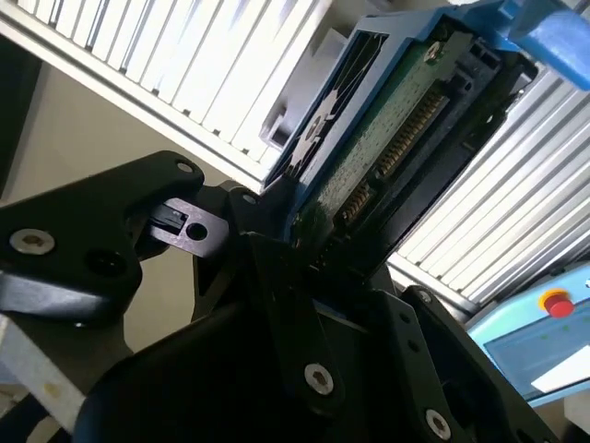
Comparing the point at 507,197 with the point at 66,148, the object at greater depth is the point at 66,148.
The z-distance from the camera to the point at 568,265 is 47.4 cm.
The camera sees the point at 407,37 at a depth of 11.4 cm.
